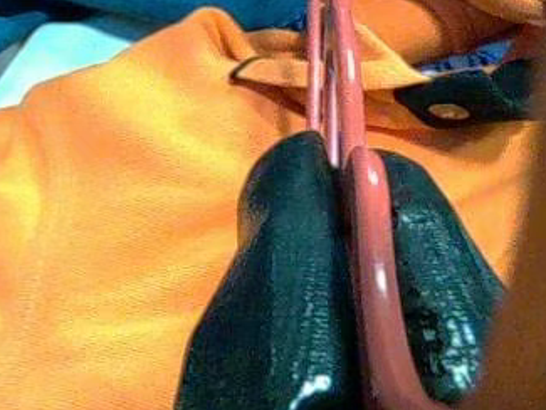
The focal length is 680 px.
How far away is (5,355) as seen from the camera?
0.623 feet

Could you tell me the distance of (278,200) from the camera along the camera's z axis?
0.254 feet

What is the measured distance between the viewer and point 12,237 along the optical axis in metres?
0.209

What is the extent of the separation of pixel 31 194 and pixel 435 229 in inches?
6.78

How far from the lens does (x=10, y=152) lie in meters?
0.225

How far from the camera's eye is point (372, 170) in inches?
2.99

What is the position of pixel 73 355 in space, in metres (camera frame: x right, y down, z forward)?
(-0.054, 0.040, 0.188)

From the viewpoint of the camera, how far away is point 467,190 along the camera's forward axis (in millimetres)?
226

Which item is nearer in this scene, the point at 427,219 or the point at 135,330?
the point at 427,219

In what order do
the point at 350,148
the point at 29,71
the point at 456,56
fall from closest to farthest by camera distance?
1. the point at 350,148
2. the point at 456,56
3. the point at 29,71

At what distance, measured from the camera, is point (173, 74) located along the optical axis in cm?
24.5

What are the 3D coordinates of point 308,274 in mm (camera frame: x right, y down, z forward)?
(3, 7, 66)

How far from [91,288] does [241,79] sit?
88 mm

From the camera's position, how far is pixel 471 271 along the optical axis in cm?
6.6

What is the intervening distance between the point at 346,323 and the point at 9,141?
191 millimetres

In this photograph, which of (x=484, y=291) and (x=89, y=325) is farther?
(x=89, y=325)

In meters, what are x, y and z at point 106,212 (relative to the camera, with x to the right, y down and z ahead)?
(-0.051, 0.002, 0.209)

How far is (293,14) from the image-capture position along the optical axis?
33.3 centimetres

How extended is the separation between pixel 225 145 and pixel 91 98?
0.166 ft

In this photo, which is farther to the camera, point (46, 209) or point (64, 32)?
point (64, 32)

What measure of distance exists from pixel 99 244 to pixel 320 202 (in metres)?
0.141

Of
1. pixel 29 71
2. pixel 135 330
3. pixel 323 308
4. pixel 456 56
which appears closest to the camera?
pixel 323 308
